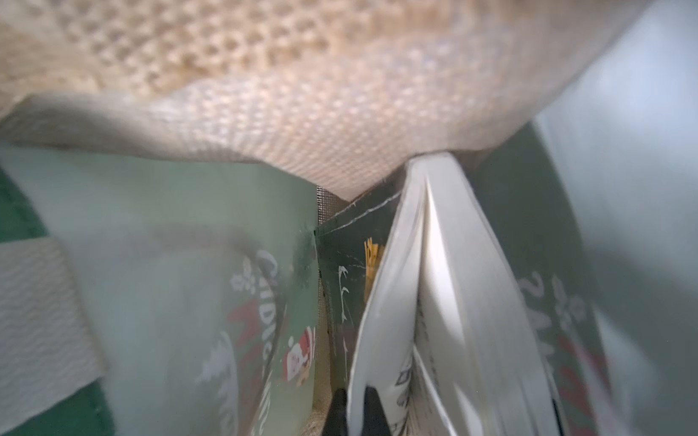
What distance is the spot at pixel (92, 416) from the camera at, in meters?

0.071 meters

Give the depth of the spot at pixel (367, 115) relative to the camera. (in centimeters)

6.2 centimeters

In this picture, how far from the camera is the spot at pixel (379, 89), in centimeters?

5.6 centimeters

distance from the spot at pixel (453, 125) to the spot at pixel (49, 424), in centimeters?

11.5 centimeters

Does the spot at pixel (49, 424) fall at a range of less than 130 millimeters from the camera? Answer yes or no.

yes

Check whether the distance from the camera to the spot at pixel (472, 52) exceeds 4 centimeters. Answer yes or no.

yes

